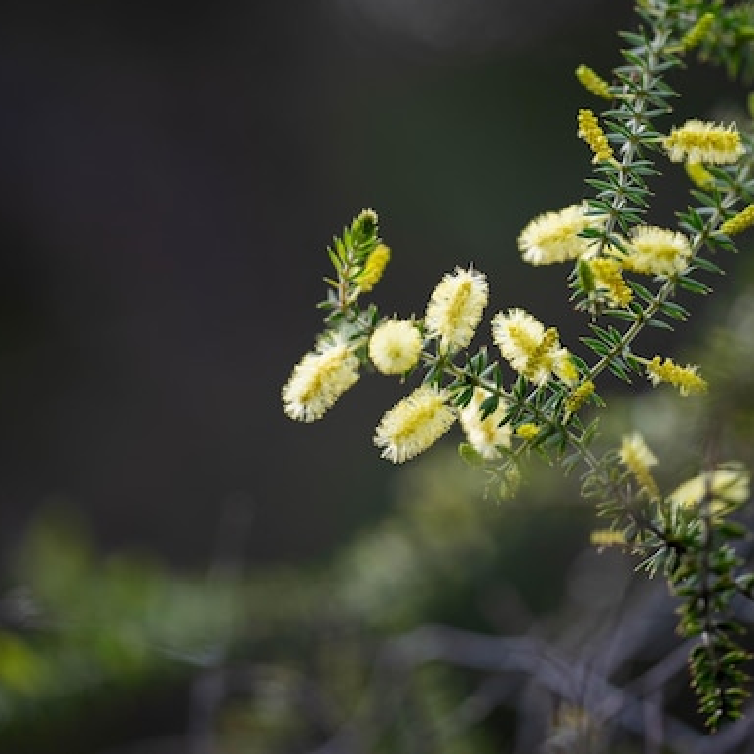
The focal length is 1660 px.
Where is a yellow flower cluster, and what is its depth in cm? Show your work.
Position in the image: (530, 347)
Edges: (493, 316), (571, 382)
Apparent size = sqrt((571 - 493)^2 + (382 - 316)^2) = 102 px
Physical size ≈ 2.5 cm
Depth = focal length * physical size / apparent size = 1660 * 2.5 / 102 = 40.7 cm
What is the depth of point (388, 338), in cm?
38.7
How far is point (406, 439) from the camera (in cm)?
39.2
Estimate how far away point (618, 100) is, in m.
0.43
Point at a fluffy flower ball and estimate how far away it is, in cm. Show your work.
Position in the image: (704, 143)
Edges: (665, 141), (743, 145)
Apparent size = sqrt((743 - 665)^2 + (145 - 141)^2) = 78 px
Physical size ≈ 1.9 cm
Depth = focal length * physical size / apparent size = 1660 * 1.9 / 78 = 40.4 cm
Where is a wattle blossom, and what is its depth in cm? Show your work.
Position in the image: (414, 423)
Edges: (382, 451), (447, 396)
Apparent size = sqrt((447 - 382)^2 + (451 - 396)^2) = 85 px
Physical size ≈ 2.0 cm
Depth = focal length * physical size / apparent size = 1660 * 2.0 / 85 = 39.1 cm
